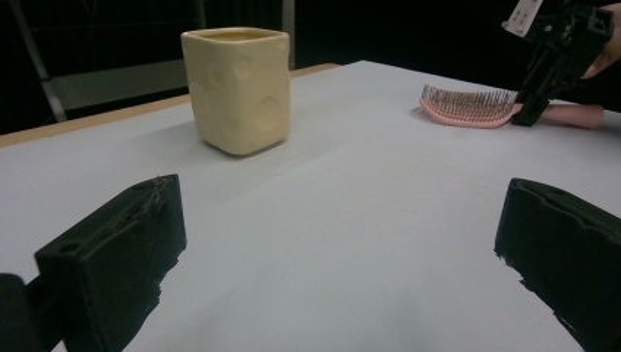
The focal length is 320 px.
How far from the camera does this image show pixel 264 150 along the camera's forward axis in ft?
1.100

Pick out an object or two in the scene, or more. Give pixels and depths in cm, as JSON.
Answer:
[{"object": "hairbrush", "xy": [463, 107], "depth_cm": 42.5}, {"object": "cup", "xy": [238, 88], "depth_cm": 27.7}]

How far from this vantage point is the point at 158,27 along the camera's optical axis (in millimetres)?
1551

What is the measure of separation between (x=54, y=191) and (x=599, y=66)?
56.6 cm

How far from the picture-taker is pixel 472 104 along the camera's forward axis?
42.7 centimetres

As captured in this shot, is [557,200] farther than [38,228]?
No

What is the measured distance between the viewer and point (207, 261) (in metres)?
0.201

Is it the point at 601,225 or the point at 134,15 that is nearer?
the point at 601,225

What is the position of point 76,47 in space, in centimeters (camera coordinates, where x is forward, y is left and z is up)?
(136.7, 101.0, 55.6)

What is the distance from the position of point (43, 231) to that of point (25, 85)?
1546 mm

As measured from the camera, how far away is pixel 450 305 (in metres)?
0.180

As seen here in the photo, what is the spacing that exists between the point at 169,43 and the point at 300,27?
27.15 inches

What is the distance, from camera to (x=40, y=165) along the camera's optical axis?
0.296 m

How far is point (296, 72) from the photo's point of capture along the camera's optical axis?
27.56 inches

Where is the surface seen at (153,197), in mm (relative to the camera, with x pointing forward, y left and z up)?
(75, 37, -5)

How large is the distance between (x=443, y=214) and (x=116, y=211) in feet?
0.776

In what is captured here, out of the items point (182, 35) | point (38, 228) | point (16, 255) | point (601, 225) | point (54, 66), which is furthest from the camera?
point (54, 66)

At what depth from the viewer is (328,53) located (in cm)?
140.2
